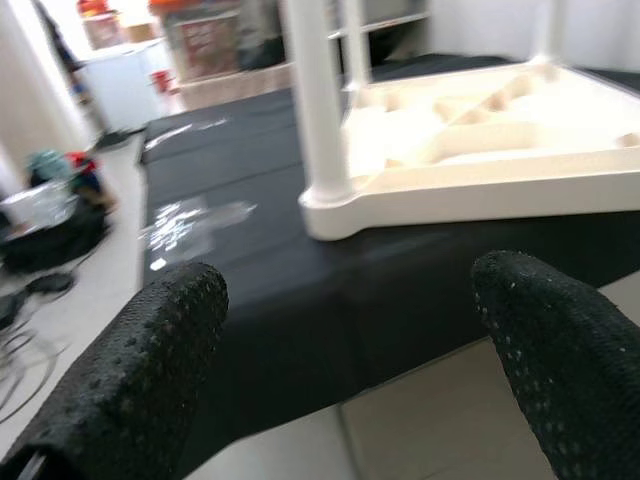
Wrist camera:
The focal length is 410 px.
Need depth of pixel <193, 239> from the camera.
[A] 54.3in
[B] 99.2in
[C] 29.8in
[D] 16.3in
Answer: D
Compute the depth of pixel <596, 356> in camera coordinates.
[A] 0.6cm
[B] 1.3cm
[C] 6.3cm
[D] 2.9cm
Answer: C
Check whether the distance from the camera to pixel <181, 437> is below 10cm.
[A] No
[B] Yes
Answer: B
